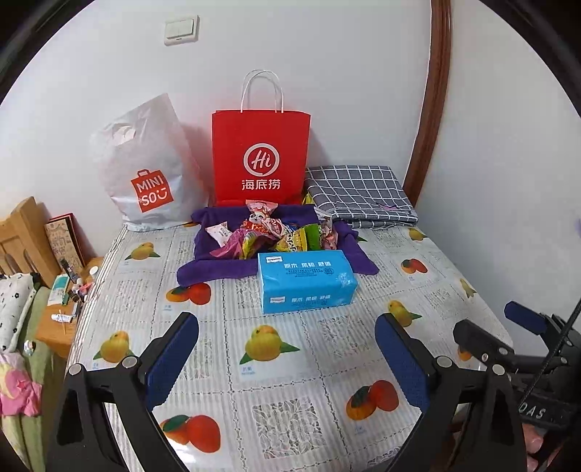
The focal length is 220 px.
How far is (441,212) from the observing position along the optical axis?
66.1 cm

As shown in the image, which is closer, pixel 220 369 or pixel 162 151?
pixel 220 369

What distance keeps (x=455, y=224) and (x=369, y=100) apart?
500 millimetres

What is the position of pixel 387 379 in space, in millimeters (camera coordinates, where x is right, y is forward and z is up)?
(151, 269, -191)

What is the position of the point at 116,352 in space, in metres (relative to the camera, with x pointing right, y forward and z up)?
(-0.271, 0.252, -0.159)

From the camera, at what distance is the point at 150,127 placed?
0.34 meters

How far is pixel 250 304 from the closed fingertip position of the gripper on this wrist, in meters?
0.25

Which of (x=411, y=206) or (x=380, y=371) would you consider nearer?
(x=380, y=371)

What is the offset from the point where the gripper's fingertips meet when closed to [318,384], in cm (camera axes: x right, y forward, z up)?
(4.4, 13.6, -14.7)

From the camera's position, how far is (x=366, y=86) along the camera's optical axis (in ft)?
1.68

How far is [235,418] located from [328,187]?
1.939 feet

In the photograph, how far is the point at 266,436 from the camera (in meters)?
0.20

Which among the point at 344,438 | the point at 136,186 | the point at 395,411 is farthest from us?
the point at 136,186

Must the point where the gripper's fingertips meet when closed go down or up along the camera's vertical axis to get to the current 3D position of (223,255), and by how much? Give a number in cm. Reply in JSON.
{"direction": "up", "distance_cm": 2.9}

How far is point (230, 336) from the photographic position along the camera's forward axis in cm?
31.7

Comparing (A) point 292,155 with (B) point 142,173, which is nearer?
(B) point 142,173

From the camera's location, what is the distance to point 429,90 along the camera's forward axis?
0.51m

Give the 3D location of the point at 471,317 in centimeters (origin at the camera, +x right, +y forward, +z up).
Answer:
(40.5, 34.8, -14.4)

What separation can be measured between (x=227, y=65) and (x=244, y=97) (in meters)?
0.11

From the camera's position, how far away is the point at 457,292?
0.40 metres

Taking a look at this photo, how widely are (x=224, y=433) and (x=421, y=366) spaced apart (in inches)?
10.14

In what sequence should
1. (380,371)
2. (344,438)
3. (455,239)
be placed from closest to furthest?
(344,438)
(380,371)
(455,239)

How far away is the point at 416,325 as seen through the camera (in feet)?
1.14

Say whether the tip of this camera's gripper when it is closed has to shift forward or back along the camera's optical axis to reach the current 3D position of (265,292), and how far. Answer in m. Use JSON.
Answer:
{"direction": "forward", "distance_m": 0.197}

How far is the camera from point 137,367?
0.06 meters

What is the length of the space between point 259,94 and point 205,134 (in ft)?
0.60

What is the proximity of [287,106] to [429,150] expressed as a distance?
535mm
